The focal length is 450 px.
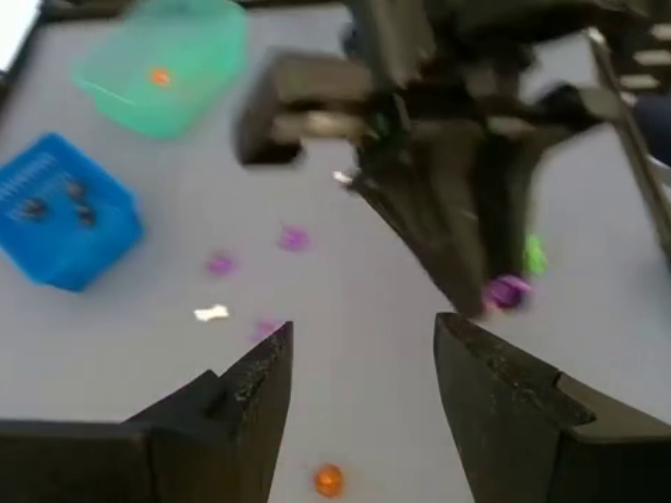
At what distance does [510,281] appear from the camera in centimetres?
19.4

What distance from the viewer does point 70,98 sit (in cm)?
55.6

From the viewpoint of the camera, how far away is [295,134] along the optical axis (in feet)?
0.539

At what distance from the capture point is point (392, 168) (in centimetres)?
18.3

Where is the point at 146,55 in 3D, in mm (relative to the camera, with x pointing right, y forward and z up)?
(-249, 581, 258)

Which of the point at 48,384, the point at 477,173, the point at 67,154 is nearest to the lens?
the point at 477,173

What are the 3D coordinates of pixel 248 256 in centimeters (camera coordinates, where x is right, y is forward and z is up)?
(-8.4, 43.2, -0.5)

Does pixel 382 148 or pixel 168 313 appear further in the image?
pixel 168 313

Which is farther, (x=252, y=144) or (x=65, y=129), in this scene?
(x=65, y=129)

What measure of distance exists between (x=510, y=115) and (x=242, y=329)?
0.282 meters

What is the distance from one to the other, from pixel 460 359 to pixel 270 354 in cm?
3.6

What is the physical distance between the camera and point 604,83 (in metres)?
0.518

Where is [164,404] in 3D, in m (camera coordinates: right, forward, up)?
(-0.025, 0.063, -0.022)

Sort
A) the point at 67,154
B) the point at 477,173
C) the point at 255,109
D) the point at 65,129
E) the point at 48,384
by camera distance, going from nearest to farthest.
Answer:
the point at 255,109, the point at 477,173, the point at 48,384, the point at 67,154, the point at 65,129

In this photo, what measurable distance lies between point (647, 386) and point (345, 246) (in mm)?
266

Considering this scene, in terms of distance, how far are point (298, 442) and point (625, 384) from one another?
25.8 cm

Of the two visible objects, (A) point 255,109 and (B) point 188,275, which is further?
(B) point 188,275

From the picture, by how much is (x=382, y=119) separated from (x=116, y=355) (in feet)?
1.094

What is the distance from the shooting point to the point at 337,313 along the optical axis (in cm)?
39.9

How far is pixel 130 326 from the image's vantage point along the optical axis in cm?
40.1

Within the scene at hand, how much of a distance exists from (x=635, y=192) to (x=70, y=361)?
549 mm

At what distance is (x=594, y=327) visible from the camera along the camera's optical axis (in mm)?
384

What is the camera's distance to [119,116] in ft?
1.656
